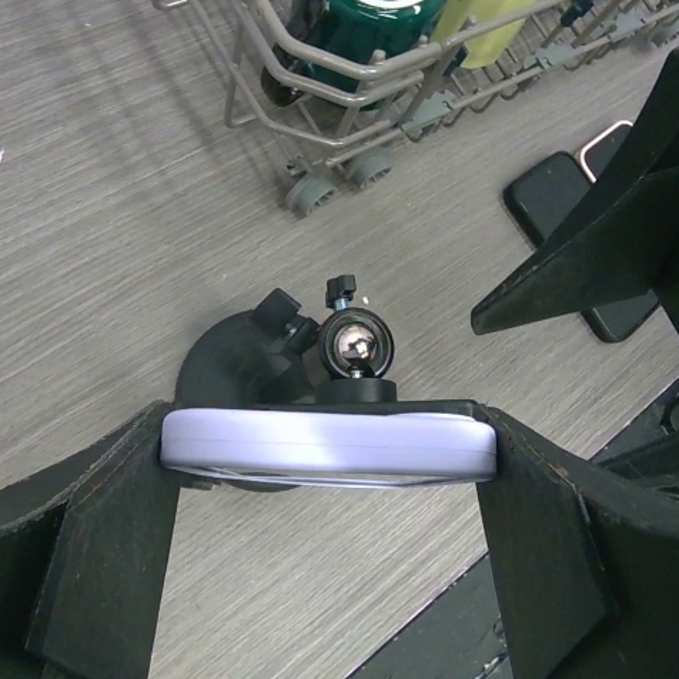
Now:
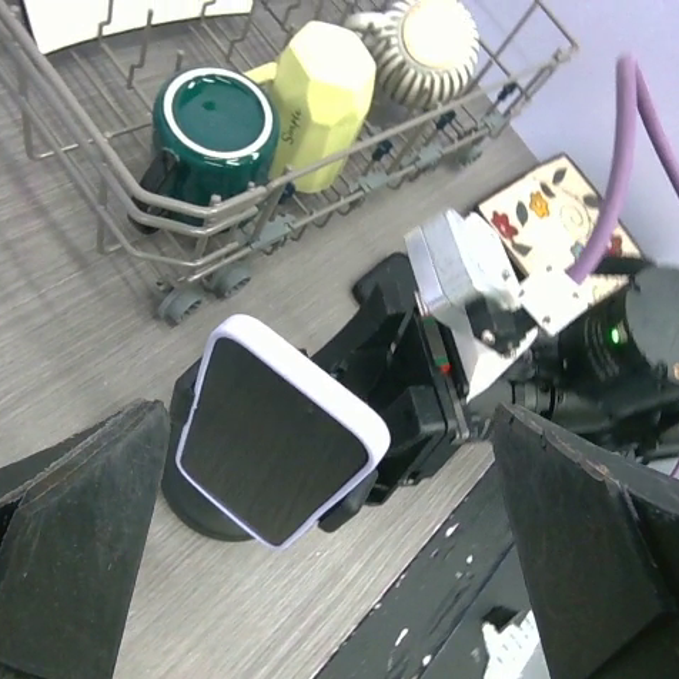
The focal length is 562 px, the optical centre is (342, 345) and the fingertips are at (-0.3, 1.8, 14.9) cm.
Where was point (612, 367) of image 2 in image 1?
out of view
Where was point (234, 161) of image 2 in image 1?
[392, 13]
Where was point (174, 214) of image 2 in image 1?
[324, 74]
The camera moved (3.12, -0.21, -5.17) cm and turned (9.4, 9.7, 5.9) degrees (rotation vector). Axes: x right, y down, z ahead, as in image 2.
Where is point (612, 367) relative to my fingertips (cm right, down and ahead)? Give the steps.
In image 1: out of view, so can't triangulate
Depth: about 24.4 cm
Right of the camera = (x - centre x) * depth / focal length = (612 - 342) * 24.4 / 562 = 11.7 cm
Down from the camera = (y - centre y) * depth / focal length = (367 - 345) * 24.4 / 562 = 1.0 cm
From the fingertips = (right, down, depth) - fingertips = (11.7, 1.0, 24.4) - (-0.3, 1.8, 14.9) = (12.0, -0.8, 9.5) cm
Would the fingertips close on that exact spot? no
